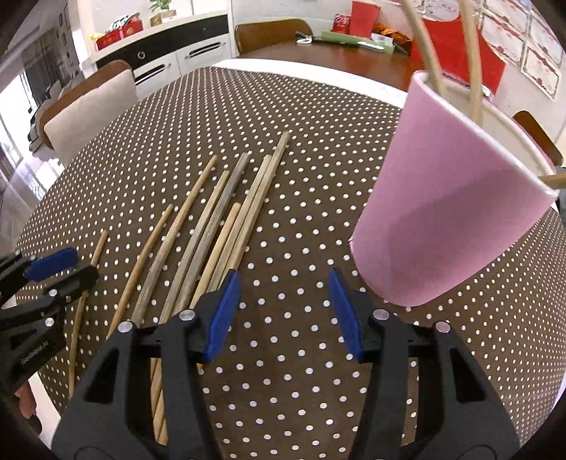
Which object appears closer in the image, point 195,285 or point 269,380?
point 269,380

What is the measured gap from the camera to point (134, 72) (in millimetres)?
681

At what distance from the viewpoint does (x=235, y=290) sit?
10.3cm

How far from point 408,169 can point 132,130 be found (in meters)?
0.344

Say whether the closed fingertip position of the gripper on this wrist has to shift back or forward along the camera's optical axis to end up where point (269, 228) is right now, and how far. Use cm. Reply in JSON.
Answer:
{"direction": "forward", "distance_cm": 2.7}

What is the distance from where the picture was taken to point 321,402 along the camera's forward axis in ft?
0.297

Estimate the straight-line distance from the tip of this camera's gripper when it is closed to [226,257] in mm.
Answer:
43

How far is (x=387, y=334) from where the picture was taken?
63 mm

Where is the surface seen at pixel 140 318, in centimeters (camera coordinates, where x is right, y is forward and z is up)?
(-10.0, 11.6, -6.9)

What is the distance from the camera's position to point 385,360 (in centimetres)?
5.2

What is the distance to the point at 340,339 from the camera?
112 millimetres

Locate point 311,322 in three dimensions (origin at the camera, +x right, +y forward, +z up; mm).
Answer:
(16, 119, -62)

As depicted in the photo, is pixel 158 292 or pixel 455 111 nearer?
pixel 455 111

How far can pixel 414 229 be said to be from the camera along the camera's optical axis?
0.274ft

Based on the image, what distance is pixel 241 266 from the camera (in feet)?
0.460

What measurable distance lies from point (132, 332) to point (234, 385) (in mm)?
73

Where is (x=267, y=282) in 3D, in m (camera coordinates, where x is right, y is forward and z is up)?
(-0.011, 0.134, -0.041)

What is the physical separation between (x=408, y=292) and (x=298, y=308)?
0.219ft

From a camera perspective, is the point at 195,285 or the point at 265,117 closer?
the point at 195,285

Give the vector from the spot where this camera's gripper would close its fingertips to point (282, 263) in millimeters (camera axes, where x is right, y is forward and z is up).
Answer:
(-2, 12, 7)

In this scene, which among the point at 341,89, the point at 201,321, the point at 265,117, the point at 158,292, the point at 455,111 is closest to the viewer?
the point at 455,111

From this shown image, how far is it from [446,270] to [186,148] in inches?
9.69

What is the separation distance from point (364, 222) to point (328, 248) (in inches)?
1.32

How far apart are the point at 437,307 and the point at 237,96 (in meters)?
0.338

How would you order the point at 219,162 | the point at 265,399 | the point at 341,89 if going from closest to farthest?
the point at 265,399, the point at 219,162, the point at 341,89

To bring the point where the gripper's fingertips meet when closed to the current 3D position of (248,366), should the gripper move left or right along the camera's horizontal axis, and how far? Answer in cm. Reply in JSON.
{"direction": "left", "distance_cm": 2.2}

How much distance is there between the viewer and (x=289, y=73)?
33.2cm
